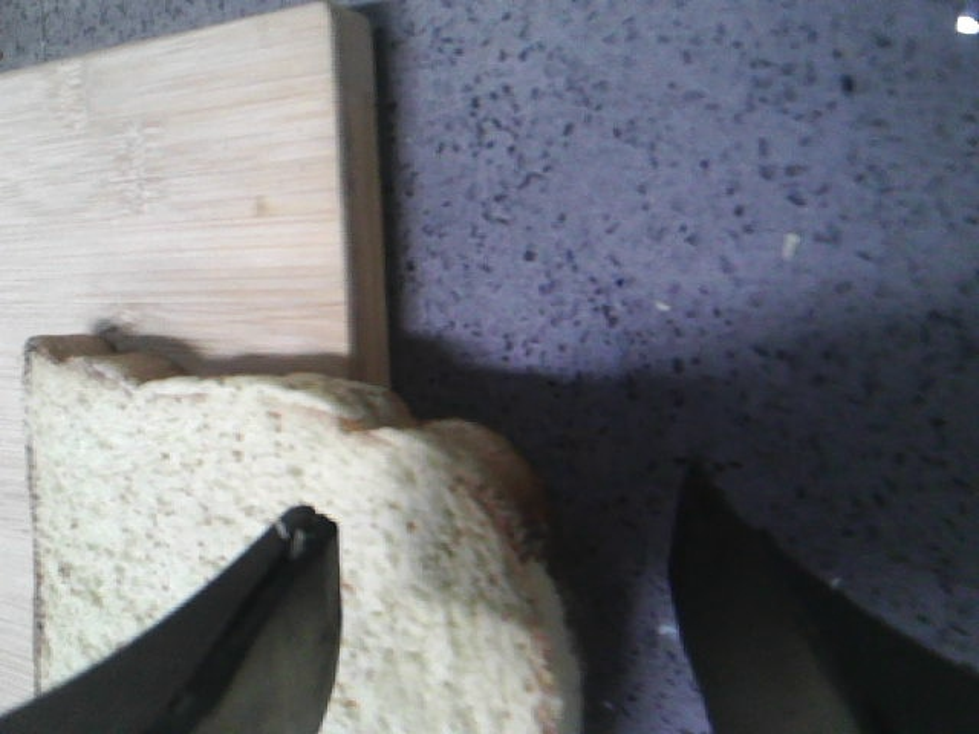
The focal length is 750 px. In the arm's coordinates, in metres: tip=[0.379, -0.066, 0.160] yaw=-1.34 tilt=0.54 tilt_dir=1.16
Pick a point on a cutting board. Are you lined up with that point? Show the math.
Cutting board: at (191, 198)
Where the gripper would land: (569, 509)
Gap right in the picture ≈ -0.095 m
Gap up in the picture ≈ 0.068 m
Picture right, in the arm's axes = (cos(yaw), sin(yaw)) = (cos(-1.34), sin(-1.34)) = (0.229, -0.973)
Picture up, in the arm's axes = (-sin(yaw), cos(yaw)) = (0.973, 0.229)
Move = gap right × picture right + gap up × picture up = -0.095 × (0.229, -0.973) + 0.068 × (0.973, 0.229) = (0.044, 0.108) m
Goal = tip + move = (0.379, -0.066) + (0.044, 0.108) = (0.423, 0.042) m
Distance to move = √(0.044² + 0.108²) = 0.117 m
Lined up (within 0.02 m)? 0.117 ≥ 0.02, so no
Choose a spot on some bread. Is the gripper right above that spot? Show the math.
Bread: at (161, 467)
Where the gripper would land: (569, 509)
Gap right in the picture ≈ -0.093 m
Gap up in the picture ≈ 0.004 m
Picture right, in the arm's axes = (cos(yaw), sin(yaw)) = (cos(-1.34), sin(-1.34)) = (0.229, -0.973)
Picture up, in the arm's axes = (-sin(yaw), cos(yaw)) = (0.973, 0.229)
Move = gap right × picture right + gap up × picture up = -0.093 × (0.229, -0.973) + 0.004 × (0.973, 0.229) = (-0.017, 0.091) m
Goal = tip + move = (0.379, -0.066) + (-0.017, 0.091) = (0.362, 0.025) m
Distance to move = √((-0.017)² + 0.091²) = 0.093 m
Lined up (within 0.02 m)? 0.093 ≥ 0.02, so no
